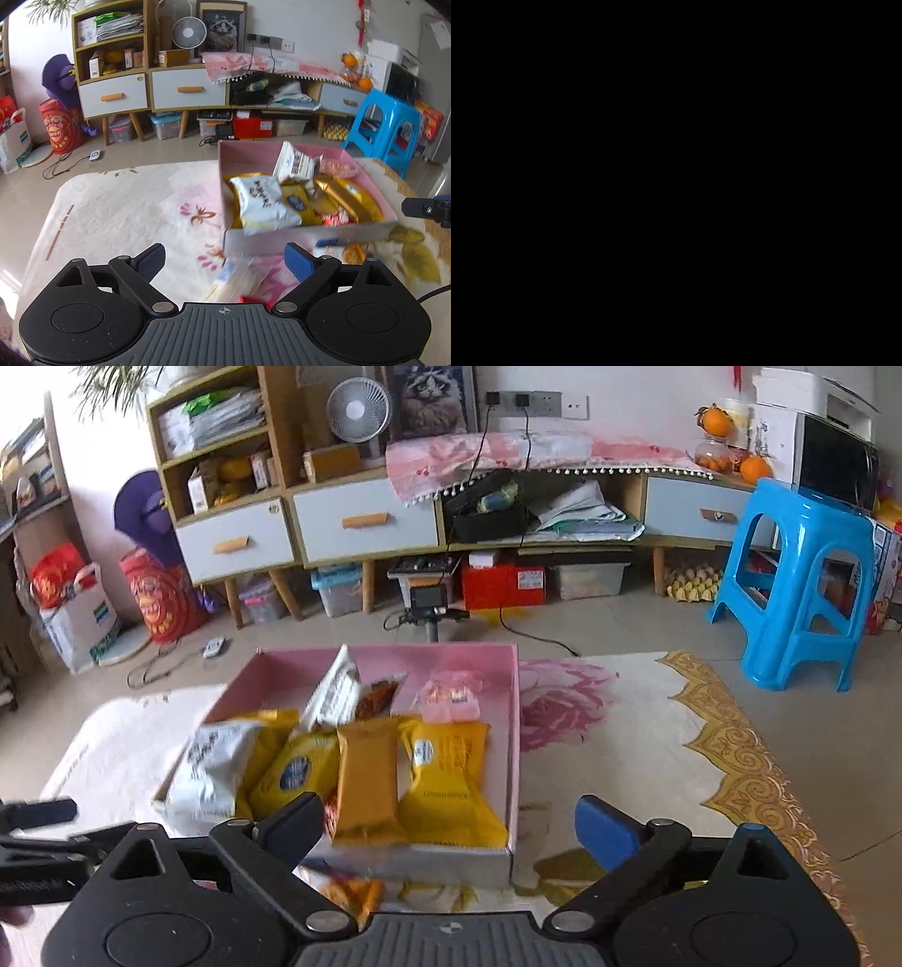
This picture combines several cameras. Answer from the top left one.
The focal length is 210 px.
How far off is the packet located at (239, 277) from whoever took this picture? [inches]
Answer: 7.8 in.
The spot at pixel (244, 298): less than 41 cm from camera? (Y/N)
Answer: Y.
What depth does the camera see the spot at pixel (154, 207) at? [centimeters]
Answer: 29.2 cm.
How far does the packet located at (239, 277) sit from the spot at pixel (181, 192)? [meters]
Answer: 0.170 m.
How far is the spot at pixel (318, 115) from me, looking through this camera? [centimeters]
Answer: 117.3 cm.
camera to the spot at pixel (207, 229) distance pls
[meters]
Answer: 0.268 m.
